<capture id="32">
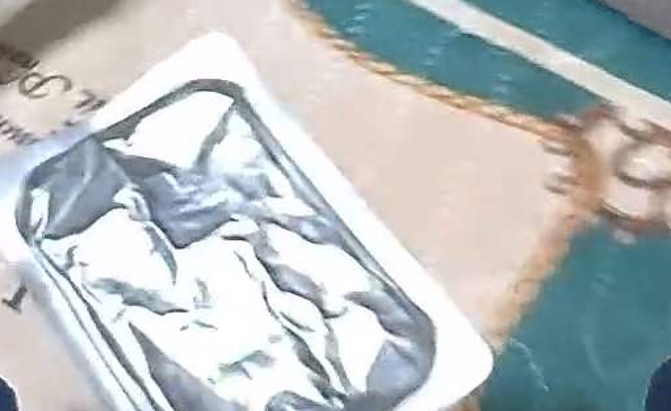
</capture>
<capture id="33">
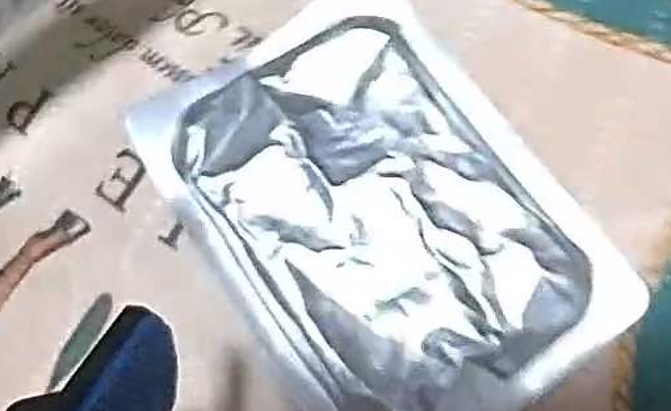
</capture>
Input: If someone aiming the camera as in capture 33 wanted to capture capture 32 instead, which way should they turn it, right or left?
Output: Right
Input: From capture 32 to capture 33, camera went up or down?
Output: Down
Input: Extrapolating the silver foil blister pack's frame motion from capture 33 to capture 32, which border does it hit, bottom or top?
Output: Bottom
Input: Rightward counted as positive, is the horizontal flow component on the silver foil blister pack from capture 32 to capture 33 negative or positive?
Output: Positive
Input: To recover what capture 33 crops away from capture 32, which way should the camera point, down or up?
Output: Up
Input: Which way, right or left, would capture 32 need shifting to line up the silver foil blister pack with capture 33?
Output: Right
